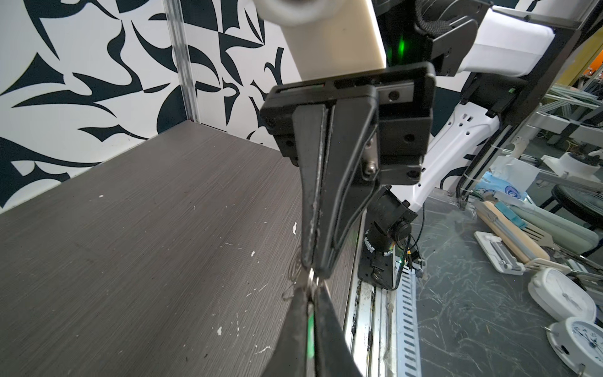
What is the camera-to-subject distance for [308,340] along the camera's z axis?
0.228ft

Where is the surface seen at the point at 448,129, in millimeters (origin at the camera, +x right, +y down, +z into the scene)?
(248, -85, 378)

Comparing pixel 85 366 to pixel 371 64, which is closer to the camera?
pixel 371 64

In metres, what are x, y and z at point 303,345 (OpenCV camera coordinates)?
(-0.002, 0.048, 0.066)

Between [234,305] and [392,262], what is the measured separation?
33.3 cm

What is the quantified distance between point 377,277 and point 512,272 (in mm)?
337

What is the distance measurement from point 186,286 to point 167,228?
0.475ft

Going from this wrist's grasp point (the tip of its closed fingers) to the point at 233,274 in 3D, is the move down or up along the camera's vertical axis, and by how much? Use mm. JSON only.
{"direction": "down", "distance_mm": 120}

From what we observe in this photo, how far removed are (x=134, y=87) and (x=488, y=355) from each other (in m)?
1.04

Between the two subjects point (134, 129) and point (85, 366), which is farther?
point (134, 129)

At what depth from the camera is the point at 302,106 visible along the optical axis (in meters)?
0.12

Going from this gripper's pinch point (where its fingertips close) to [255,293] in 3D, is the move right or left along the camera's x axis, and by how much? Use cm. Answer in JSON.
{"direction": "left", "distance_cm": 9.8}

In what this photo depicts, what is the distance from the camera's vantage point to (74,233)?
0.42 m

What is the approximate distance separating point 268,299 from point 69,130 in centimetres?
62.7

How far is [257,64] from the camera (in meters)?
0.69

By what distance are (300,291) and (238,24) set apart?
764 millimetres

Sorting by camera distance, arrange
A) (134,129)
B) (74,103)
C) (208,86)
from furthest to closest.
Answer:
(208,86), (134,129), (74,103)

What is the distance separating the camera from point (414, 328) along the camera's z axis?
1.243 feet

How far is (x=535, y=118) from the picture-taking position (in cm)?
51.6

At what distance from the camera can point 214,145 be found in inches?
28.44

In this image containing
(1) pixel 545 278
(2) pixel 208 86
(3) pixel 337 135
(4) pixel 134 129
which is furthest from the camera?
(2) pixel 208 86

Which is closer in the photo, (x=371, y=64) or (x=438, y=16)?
(x=371, y=64)

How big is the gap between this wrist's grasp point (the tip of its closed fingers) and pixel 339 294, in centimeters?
35.6

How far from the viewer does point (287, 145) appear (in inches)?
6.21

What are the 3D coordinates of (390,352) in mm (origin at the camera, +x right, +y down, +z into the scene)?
(134, 266, 348)

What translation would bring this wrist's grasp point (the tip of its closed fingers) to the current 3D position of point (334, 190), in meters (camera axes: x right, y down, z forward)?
(0.012, -0.047, 0.001)

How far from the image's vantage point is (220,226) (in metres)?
0.48
